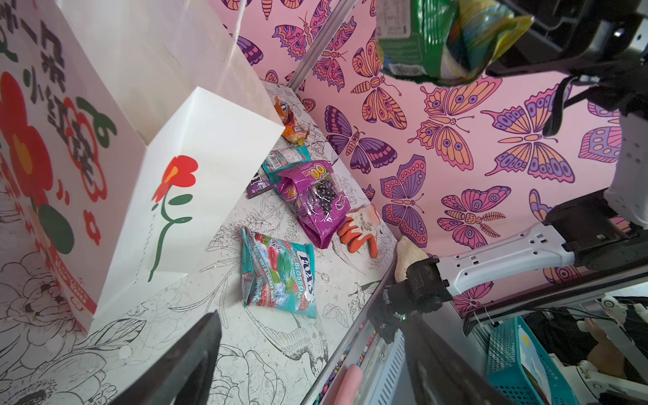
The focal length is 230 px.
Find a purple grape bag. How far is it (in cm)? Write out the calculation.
Position in the image: (309, 187)
Endpoints: (296, 165), (338, 228)
Apparent size = sqrt((338 - 296)^2 + (228 - 165)^2) = 76 px
Real size ≈ 15.8 cm
Depth = focal length * real size / apparent size = 230 * 15.8 / 76 = 47.8 cm
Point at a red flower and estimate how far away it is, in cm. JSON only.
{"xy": [179, 176], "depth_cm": 15.7}
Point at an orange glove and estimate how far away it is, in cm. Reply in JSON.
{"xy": [358, 231], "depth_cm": 59.8}
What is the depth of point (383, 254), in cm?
66.0
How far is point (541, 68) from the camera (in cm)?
16.4
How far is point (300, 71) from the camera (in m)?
0.913
